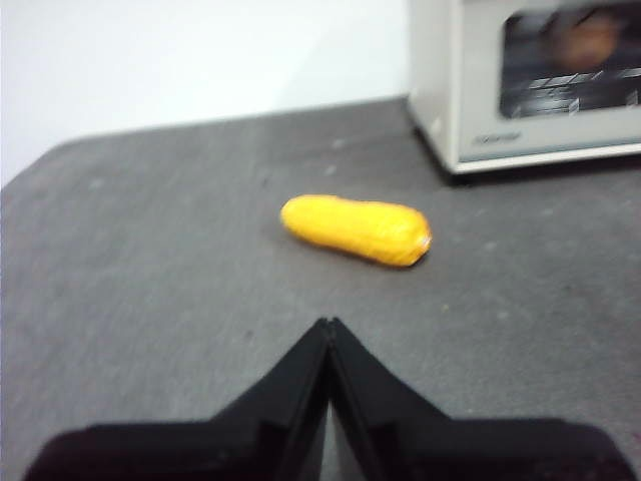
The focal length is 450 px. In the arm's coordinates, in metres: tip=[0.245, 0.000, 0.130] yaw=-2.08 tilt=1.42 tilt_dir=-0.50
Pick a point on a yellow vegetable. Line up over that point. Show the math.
Yellow vegetable: at (391, 234)
Where the gripper would land: below the image
Error right in the image ≈ 0.039 m
Error up in the image ≈ 0.199 m
Image right, in the arm's axes = (cos(yaw), sin(yaw)) = (cos(-2.08), sin(-2.08)) = (-0.487, -0.873)
Image up, in the arm's axes = (-sin(yaw), cos(yaw)) = (0.873, -0.487)
Move = error right · image right + error up · image up = 0.039 · (-0.487, -0.873) + 0.199 · (0.873, -0.487) = (0.155, -0.131) m
Target = tip + move = (0.245, 0.000) + (0.155, -0.131) = (0.400, -0.131) m
Distance to move = √(0.155² + (-0.131)²) = 0.203 m
Lined up already (within 0.02 m)? 0.203 ≥ 0.02, so no
